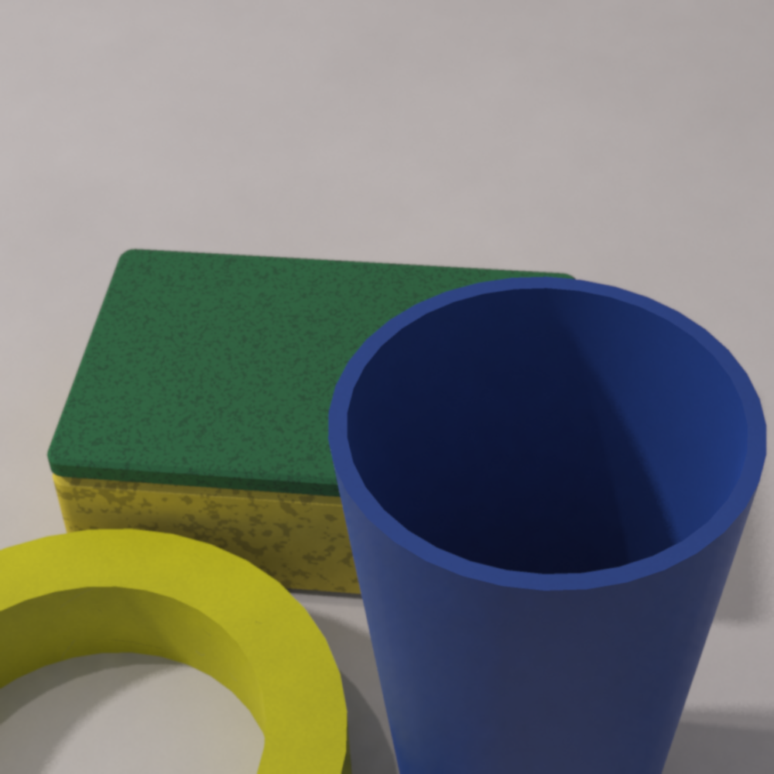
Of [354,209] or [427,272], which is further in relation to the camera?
[354,209]

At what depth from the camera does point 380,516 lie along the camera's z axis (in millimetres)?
250

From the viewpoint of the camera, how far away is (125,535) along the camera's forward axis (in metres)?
0.369

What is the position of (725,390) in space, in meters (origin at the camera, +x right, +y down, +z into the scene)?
(0.056, 0.001, 0.272)

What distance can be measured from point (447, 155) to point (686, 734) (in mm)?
215

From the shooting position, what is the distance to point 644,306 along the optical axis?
11.13 inches

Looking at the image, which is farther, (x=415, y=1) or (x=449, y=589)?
(x=415, y=1)

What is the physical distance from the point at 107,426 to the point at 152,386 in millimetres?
15

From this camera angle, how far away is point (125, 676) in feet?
1.216

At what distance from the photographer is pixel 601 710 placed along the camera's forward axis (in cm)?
26.8

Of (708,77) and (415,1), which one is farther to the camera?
(415,1)

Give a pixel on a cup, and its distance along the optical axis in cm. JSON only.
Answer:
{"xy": [542, 484], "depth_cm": 31.6}

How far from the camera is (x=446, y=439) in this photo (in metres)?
0.303

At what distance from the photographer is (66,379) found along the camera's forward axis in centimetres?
44.0

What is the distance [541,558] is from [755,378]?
0.129 m

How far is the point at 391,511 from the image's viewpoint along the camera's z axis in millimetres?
298

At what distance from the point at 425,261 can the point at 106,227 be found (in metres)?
0.096

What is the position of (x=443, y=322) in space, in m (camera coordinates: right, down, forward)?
(0.010, -0.011, 0.286)
